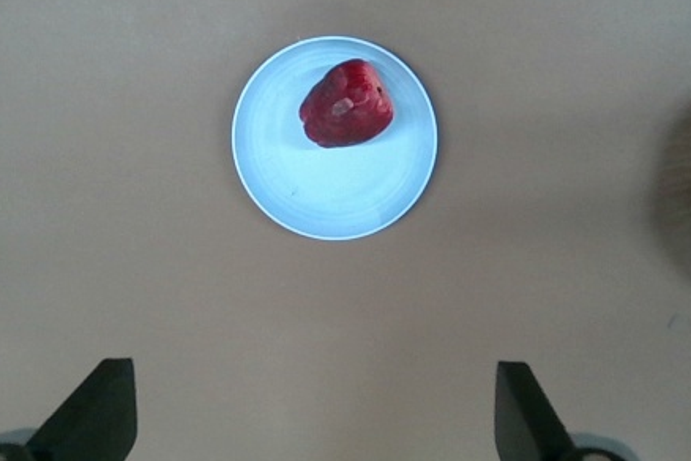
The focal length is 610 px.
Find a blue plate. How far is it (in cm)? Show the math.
Location: (317, 191)
Edge pixels: (231, 138), (437, 138)
Size in the image = 437 - 231 = 206 px
Actual size ≈ 20.1 cm
Distance = focal length · actual size / size in the image = 610 · 20.1 / 206 = 59.5 cm
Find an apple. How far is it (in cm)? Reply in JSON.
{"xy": [346, 104], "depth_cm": 53.2}
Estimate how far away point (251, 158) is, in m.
0.607
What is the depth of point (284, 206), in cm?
61.7
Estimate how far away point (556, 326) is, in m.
0.645
